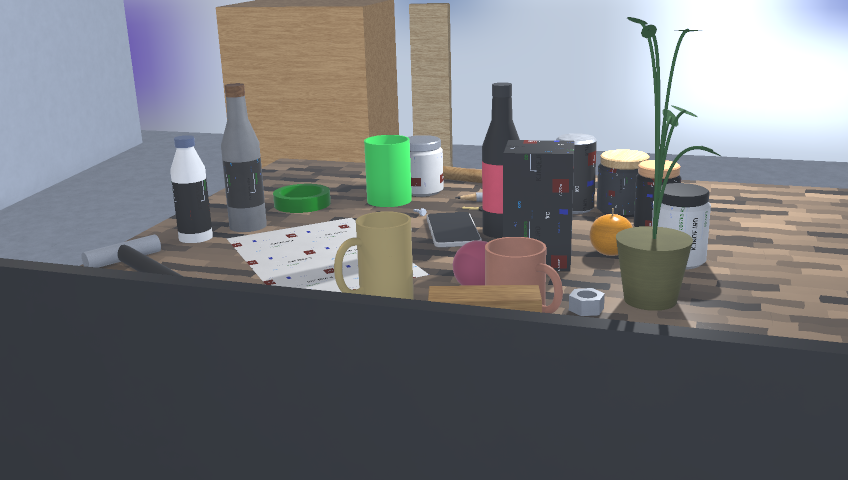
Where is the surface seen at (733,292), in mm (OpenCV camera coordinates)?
(397, 67, 1144)

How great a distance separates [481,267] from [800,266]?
17.79 inches

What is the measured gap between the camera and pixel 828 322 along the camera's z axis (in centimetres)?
105.2

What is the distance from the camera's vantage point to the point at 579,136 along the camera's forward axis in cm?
146.4

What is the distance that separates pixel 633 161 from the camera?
4.640 feet

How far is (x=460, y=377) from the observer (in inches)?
30.08

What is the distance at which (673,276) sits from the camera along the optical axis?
1078 millimetres

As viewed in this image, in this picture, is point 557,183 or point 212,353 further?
point 557,183

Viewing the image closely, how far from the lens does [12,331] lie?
35.76 inches

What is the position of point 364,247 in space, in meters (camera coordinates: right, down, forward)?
(-0.072, 0.009, 1.086)

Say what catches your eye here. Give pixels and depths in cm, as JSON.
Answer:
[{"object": "box", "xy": [540, 196], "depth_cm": 119.9}]

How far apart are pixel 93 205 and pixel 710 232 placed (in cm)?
419.9

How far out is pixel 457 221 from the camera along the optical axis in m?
1.425

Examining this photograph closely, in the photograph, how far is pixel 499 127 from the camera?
4.338 feet

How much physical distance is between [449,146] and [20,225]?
2.247 metres

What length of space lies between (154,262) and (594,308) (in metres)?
0.602

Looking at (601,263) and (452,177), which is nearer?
(601,263)
